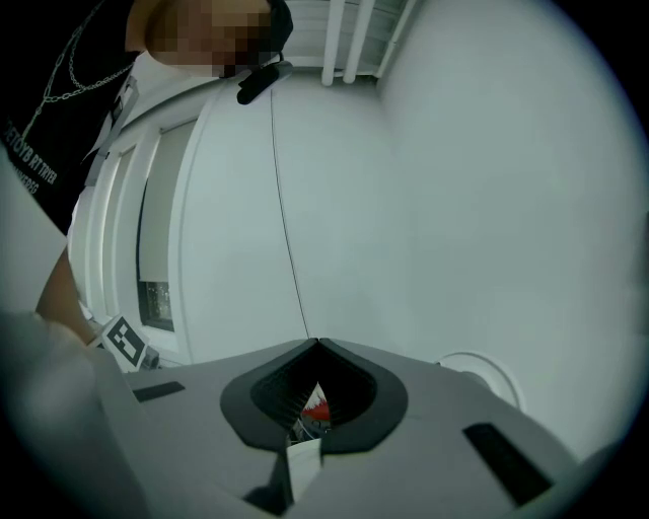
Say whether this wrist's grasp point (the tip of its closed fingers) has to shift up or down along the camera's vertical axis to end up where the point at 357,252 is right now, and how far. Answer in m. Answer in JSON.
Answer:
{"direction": "up", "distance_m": 0.114}

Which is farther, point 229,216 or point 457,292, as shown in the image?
point 229,216

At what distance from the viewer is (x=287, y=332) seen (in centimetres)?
77.2

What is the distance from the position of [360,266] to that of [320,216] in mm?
346

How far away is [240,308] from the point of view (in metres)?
0.755

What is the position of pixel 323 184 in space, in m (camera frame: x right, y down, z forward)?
(0.011, -0.450, 0.812)

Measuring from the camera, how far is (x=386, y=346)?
2.722ft

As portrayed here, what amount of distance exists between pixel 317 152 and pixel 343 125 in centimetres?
32.1

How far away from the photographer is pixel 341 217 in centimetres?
81.7

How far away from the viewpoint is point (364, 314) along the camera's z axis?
2.684 feet

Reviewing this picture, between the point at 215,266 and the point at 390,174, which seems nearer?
the point at 215,266

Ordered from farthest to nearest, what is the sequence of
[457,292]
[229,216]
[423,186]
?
[229,216] → [423,186] → [457,292]

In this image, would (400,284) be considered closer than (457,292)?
No

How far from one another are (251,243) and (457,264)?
988 millimetres

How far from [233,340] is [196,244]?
23.17 inches

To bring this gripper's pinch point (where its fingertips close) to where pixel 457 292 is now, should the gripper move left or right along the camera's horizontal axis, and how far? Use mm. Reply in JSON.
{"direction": "right", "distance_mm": 596}

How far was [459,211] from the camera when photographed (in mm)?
491

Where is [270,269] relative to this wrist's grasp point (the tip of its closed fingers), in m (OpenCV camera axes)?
(-0.264, -0.027, 0.670)

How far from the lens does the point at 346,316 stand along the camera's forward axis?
2.650 ft

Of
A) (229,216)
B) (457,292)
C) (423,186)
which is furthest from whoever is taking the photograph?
(229,216)

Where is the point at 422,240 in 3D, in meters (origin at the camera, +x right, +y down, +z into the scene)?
(0.547, -0.128, 0.744)

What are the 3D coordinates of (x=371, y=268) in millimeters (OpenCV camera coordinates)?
(275, 22, 826)

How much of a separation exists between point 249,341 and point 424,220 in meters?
1.149

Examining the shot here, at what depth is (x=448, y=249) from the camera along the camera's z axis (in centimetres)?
57.7

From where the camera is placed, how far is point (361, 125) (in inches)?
33.17

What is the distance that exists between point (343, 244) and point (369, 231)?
0.173 metres

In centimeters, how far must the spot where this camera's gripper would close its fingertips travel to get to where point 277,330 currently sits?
76.5
